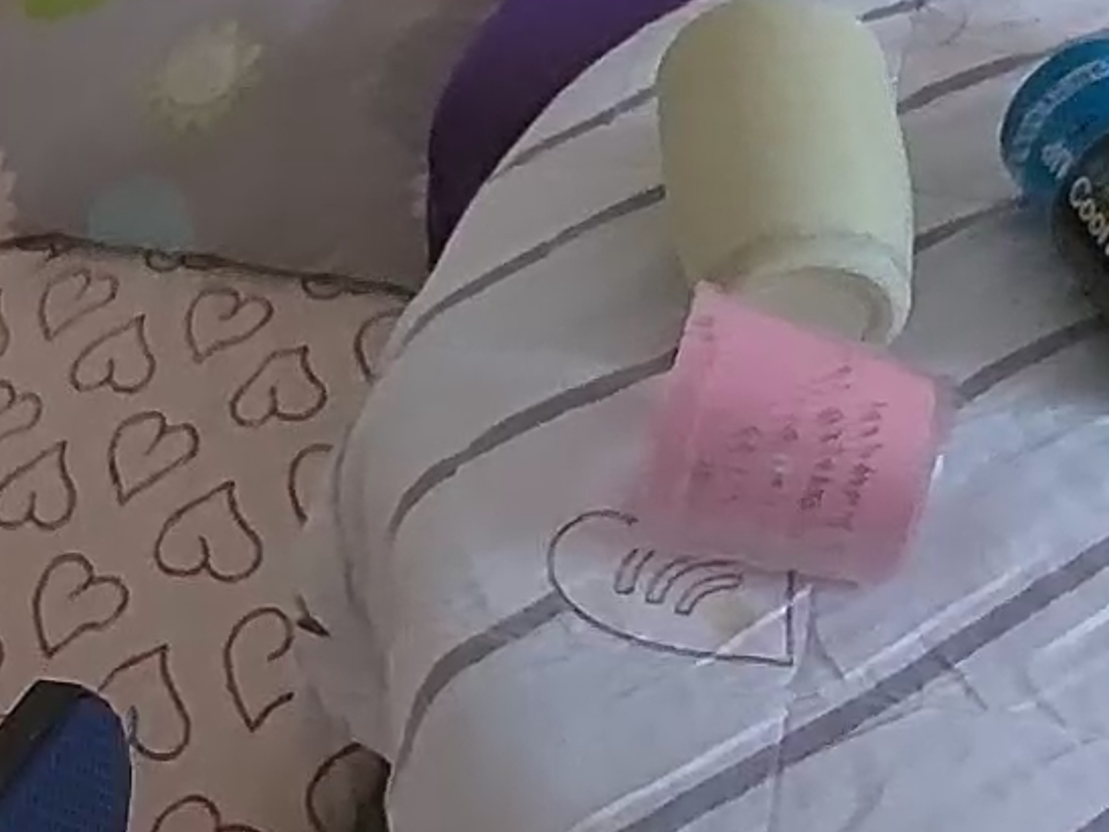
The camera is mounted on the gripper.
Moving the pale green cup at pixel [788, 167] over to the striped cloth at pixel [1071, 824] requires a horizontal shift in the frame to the right.
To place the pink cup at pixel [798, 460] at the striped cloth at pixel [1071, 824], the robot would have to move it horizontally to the right in the image.
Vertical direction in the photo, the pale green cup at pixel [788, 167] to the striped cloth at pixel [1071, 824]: down.
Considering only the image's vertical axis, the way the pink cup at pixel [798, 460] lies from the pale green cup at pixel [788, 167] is down.
